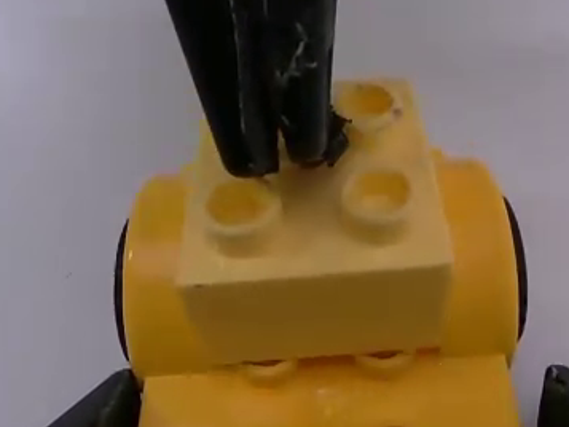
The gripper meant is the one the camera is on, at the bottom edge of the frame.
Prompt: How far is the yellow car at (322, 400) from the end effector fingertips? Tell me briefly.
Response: The gap is 11 millimeters.

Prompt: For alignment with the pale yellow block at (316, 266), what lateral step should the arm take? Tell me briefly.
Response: I'd say 4 millimeters to the left.

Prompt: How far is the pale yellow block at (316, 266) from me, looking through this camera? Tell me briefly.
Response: 75 millimeters.

